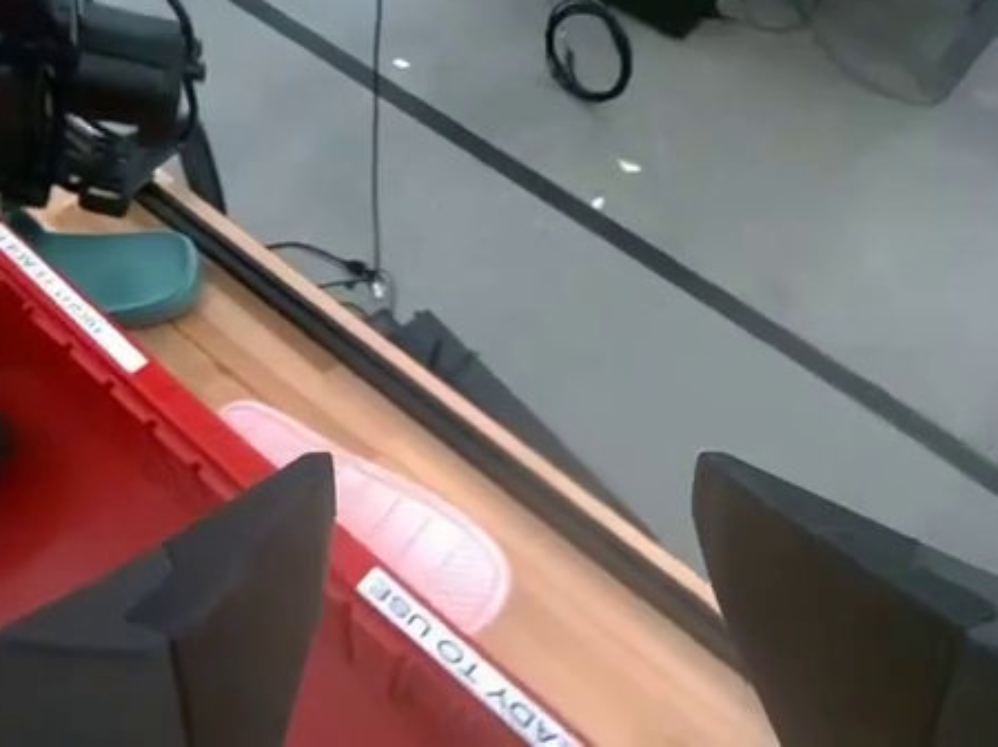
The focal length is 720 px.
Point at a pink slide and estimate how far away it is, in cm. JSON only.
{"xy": [415, 533], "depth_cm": 45.2}
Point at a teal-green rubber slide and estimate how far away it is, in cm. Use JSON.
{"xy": [136, 271], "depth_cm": 59.1}
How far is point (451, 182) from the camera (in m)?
1.847
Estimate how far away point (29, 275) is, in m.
0.373
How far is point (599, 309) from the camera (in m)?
1.689
